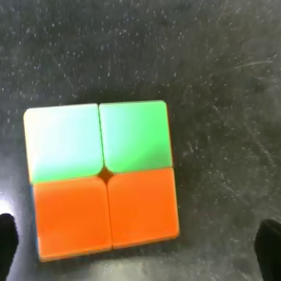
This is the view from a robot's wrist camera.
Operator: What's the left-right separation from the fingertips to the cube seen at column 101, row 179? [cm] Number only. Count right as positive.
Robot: -1.3
